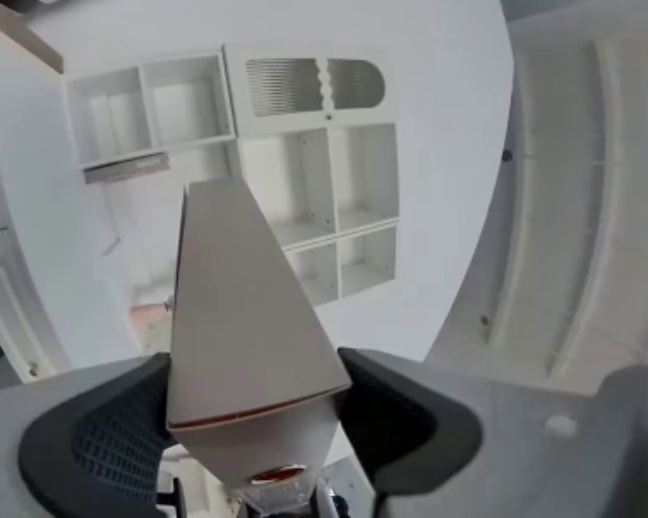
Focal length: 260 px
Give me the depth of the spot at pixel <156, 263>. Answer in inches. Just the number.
34.6

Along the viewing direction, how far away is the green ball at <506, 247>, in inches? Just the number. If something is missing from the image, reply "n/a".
n/a

